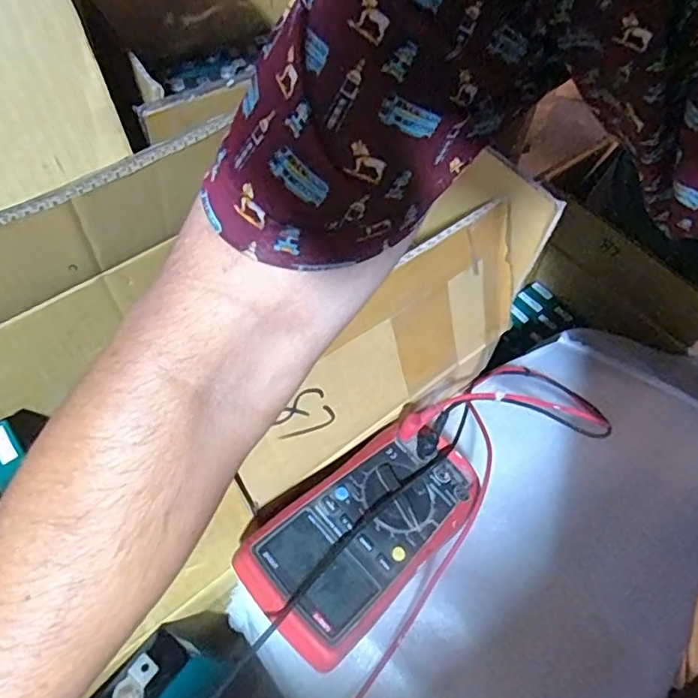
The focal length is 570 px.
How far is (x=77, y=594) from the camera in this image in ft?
0.707

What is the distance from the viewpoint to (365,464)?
0.387 m

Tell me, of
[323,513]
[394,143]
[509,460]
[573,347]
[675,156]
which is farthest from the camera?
[573,347]

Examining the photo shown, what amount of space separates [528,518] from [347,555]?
0.162 meters

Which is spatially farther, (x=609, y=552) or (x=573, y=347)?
(x=573, y=347)

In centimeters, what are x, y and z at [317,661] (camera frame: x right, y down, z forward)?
(-1.7, 17.1, 31.1)

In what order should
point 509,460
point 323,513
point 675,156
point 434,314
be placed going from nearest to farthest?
point 675,156, point 323,513, point 434,314, point 509,460

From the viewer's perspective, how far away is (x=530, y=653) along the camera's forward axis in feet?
1.178

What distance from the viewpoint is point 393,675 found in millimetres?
341

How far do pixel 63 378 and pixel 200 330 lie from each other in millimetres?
397

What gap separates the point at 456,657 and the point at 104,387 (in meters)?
0.273

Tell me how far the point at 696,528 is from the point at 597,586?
0.364 ft

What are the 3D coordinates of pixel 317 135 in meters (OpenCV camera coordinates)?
(-0.011, -0.075, 0.199)

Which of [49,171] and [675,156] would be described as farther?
[49,171]

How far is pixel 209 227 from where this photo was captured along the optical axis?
219 millimetres

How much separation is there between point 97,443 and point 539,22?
226 millimetres

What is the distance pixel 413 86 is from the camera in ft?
0.647

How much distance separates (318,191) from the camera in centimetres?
20.5

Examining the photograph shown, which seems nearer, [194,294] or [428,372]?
[194,294]

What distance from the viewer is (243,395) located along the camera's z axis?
0.801 ft

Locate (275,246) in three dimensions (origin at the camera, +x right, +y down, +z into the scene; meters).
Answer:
(-0.027, -0.038, 0.213)

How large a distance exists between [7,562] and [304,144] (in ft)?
0.621

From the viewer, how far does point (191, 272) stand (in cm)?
22.0
